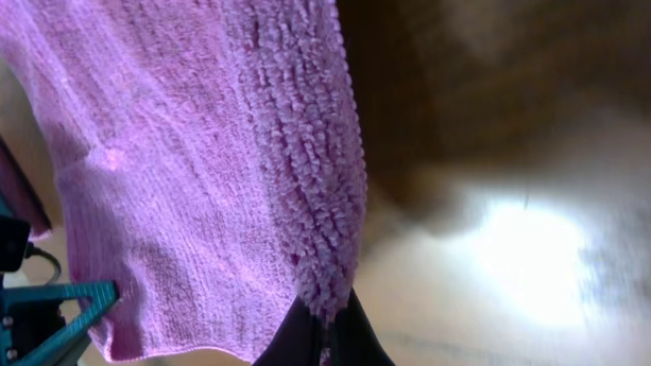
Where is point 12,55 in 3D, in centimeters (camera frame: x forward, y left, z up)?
(23.7, 21.9, 8.9)

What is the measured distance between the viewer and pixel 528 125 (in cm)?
8.6

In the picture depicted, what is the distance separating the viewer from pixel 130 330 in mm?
234

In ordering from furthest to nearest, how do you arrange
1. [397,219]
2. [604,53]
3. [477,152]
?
[397,219], [477,152], [604,53]

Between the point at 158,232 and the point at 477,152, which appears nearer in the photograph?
the point at 477,152

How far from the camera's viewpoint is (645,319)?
3.52 inches

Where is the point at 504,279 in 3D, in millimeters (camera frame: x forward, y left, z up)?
(107, -56, -30)

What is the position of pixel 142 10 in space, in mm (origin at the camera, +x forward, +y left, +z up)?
(144, 78, 74)

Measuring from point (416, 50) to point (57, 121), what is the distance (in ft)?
0.801

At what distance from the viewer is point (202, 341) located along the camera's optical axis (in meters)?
0.205

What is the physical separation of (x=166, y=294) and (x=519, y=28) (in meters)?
0.225

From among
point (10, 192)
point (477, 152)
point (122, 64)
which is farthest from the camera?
point (10, 192)

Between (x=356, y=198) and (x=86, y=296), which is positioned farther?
(x=86, y=296)

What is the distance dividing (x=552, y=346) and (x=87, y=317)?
263mm

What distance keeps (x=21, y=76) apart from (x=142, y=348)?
0.692 ft

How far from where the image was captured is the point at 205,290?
196 millimetres

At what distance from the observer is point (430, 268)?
0.400ft

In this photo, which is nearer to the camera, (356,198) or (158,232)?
(356,198)

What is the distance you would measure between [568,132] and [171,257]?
200 millimetres

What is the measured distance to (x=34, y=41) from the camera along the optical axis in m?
0.204

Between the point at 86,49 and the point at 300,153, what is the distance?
0.530ft

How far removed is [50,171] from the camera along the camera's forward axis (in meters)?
0.333

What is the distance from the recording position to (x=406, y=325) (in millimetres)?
141
